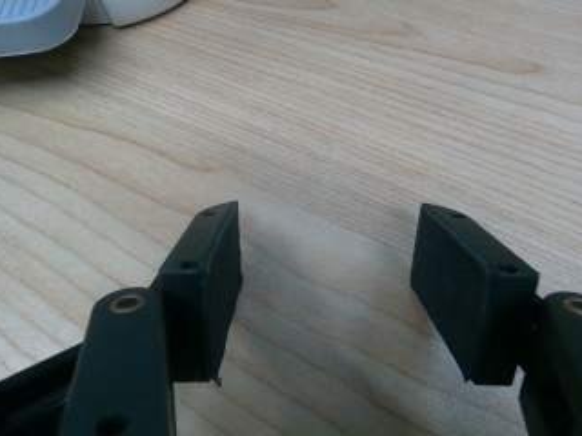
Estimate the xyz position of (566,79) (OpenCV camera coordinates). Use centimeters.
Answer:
(10.1, -5.1, 14.4)

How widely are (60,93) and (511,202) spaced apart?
157 millimetres

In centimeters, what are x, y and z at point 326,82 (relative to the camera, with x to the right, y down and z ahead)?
(1.3, -4.9, 14.4)

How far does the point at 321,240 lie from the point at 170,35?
0.106 m

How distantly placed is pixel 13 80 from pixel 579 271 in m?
0.198

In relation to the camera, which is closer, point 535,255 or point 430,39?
point 535,255

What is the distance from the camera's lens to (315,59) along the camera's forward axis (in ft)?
0.491

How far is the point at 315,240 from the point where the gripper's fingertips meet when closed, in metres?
0.002

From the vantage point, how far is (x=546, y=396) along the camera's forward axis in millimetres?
62

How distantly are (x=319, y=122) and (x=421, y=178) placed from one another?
0.039 meters

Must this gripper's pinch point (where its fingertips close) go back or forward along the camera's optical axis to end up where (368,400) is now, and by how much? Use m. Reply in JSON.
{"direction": "back", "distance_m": 0.018}

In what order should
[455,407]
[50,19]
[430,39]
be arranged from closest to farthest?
[455,407], [50,19], [430,39]

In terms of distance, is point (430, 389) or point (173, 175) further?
point (173, 175)

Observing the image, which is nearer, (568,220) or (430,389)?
(430,389)

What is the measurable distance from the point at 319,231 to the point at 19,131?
0.108 meters

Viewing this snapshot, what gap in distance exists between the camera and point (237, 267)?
98mm

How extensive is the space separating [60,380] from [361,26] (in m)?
0.155

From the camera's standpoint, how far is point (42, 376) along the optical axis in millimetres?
60

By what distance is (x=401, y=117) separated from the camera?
0.136 m

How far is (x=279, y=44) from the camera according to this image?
0.154 metres

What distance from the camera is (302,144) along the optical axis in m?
0.131

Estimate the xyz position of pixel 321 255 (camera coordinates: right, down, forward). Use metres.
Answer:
(0.008, 0.011, 0.112)

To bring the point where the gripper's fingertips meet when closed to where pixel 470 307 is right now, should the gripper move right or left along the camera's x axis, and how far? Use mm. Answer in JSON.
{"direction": "right", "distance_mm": 24}

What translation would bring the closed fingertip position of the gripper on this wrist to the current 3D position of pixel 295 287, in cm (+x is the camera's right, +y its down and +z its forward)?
(-0.7, 1.3, -0.5)

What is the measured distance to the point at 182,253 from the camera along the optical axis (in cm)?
7.0

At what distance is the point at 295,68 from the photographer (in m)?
0.148

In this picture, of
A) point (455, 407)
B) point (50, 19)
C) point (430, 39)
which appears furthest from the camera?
point (430, 39)
